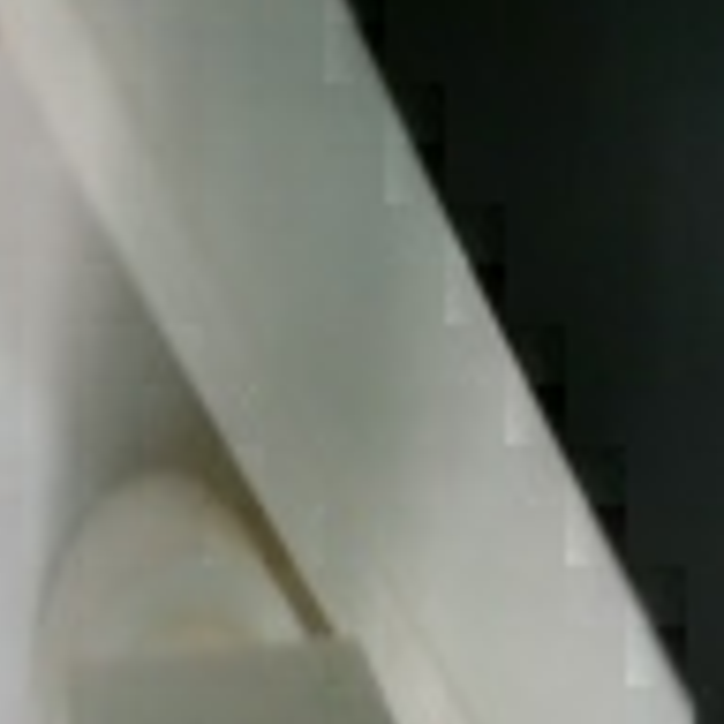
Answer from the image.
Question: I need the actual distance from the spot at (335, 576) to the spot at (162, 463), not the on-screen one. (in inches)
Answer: 1.2 in or so.

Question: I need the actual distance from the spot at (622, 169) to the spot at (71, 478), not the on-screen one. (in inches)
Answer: 3.1 in or so.

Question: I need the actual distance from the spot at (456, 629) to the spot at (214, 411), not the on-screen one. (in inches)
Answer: 1.2 in or so.

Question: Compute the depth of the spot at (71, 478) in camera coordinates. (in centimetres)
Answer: Roughly 14.7 cm.

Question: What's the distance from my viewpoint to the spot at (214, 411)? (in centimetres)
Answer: 12.5 cm from the camera.

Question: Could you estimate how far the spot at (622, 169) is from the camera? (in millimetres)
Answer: Looks like 169 mm.

